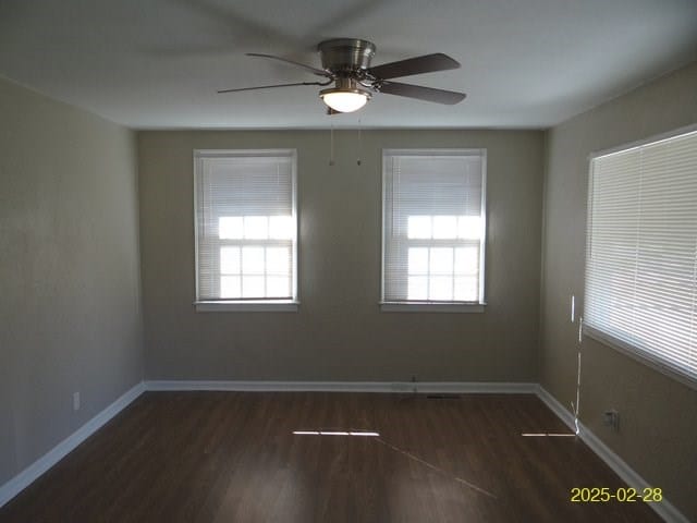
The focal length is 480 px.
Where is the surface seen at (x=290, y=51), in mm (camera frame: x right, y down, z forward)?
(-281, -1011, 2307)

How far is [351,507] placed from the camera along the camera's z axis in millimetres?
2691

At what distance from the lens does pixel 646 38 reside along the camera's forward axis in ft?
6.96

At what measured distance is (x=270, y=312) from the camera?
452 centimetres

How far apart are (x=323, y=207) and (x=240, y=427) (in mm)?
2024

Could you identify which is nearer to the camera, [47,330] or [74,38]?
[74,38]

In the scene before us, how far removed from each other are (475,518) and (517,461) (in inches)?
30.4

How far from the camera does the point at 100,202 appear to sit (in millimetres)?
3785

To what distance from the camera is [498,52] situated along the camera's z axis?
2340 mm

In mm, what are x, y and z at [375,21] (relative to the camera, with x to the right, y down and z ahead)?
(109, -983, 1957)

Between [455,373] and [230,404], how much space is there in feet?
6.86

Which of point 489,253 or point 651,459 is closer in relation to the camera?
point 651,459

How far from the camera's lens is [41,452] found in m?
3.07

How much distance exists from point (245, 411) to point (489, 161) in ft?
10.2

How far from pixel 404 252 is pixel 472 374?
1324mm

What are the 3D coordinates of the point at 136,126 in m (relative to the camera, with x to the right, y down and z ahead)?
(-1.88, -1.19, 4.24)

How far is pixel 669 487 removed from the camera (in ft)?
8.41

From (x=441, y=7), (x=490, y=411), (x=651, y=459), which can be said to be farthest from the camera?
(x=490, y=411)

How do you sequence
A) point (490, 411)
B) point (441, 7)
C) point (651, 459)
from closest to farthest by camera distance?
point (441, 7)
point (651, 459)
point (490, 411)

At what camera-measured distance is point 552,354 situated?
4148mm

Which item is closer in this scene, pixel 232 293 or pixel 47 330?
pixel 47 330

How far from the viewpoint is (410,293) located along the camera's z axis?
4.50 metres

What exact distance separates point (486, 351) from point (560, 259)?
1105mm
